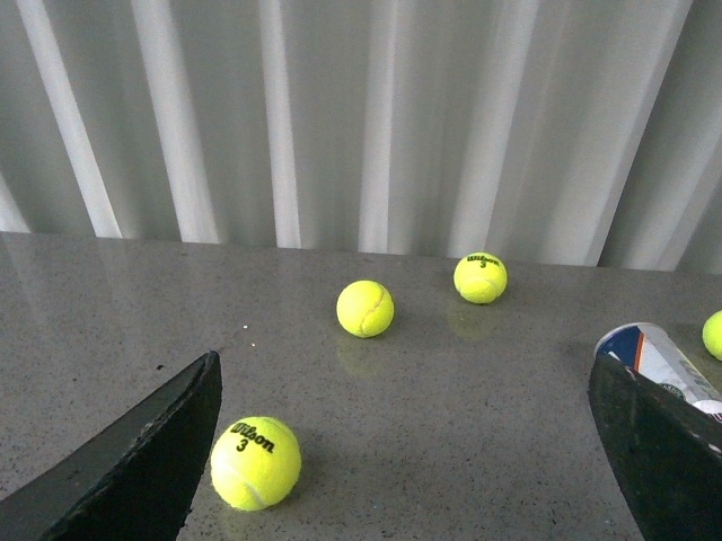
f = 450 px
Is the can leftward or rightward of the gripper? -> right
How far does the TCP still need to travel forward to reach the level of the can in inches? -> ~9.2 in
